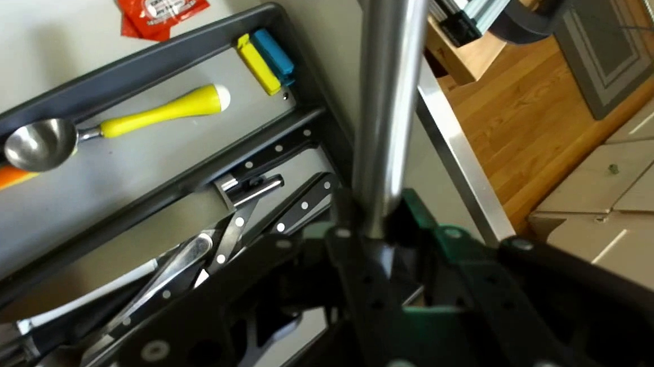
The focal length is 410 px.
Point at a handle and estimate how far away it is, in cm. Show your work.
Location: (206, 101)
Edge pixels: (100, 125), (229, 94)
Size in pixels = sqrt((229 - 100)^2 + (125 - 94)^2) = 133 px
Actual size: about 11.4 cm
Distance from the camera = focal length * actual size / size in pixels = 410 * 11.4 / 133 = 35.1 cm
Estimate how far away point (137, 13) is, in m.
0.393
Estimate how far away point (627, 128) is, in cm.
184.6
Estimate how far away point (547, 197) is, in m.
1.722
